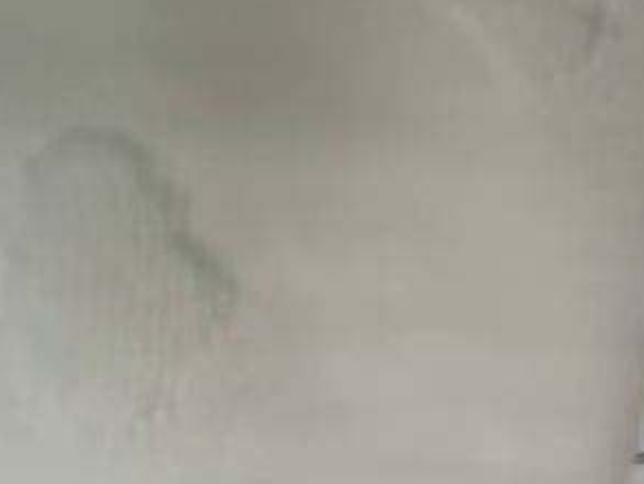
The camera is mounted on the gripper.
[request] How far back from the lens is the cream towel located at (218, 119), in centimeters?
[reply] 15.9
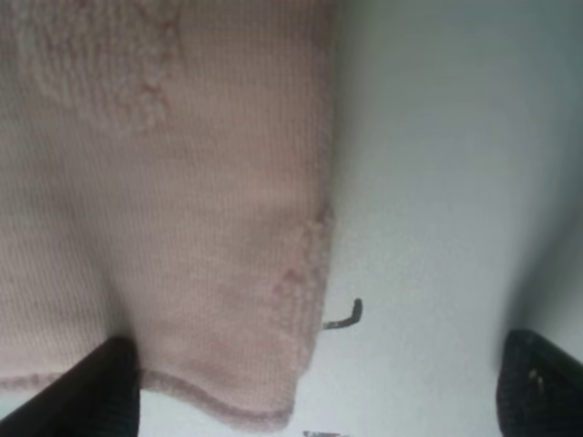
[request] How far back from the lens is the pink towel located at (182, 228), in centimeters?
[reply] 10.8
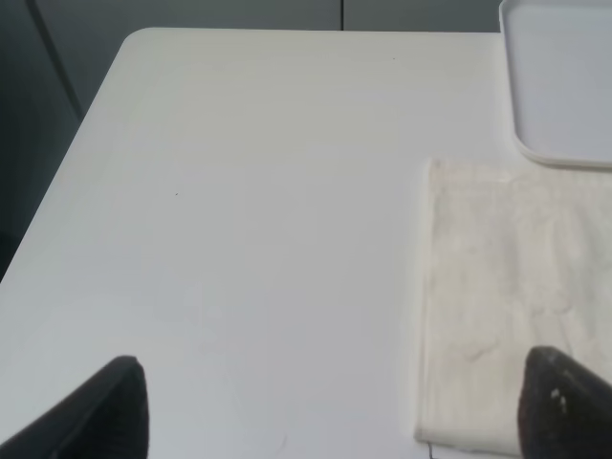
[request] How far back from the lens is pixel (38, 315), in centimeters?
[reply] 44.5
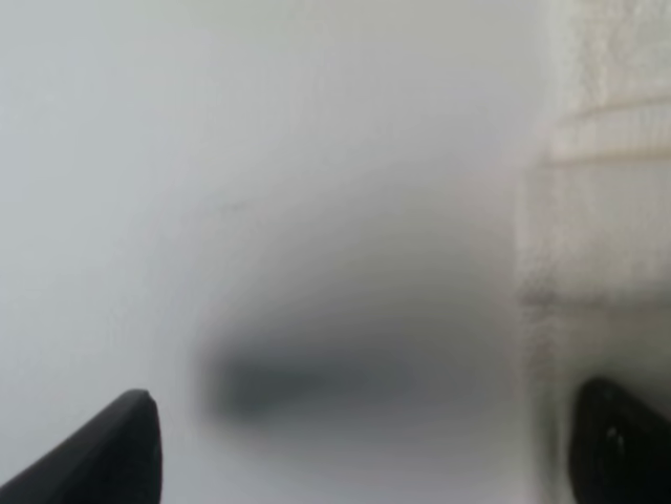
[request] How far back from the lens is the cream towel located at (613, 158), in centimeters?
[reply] 10.9
